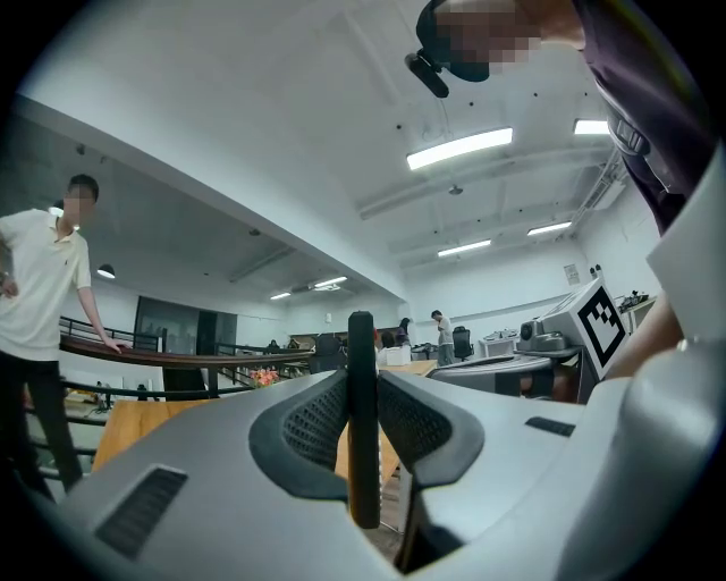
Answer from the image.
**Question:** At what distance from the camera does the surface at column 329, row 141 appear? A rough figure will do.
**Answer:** I'd say 1.98 metres.

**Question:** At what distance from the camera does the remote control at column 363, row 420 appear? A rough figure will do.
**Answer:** I'd say 0.09 metres.

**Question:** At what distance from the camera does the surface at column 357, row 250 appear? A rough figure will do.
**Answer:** I'd say 3.05 metres.

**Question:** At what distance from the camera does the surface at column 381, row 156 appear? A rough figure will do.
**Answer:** I'd say 2.28 metres.

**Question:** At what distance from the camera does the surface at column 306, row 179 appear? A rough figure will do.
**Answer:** I'd say 2.06 metres.

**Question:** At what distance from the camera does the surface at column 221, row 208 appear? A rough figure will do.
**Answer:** I'd say 1.17 metres.

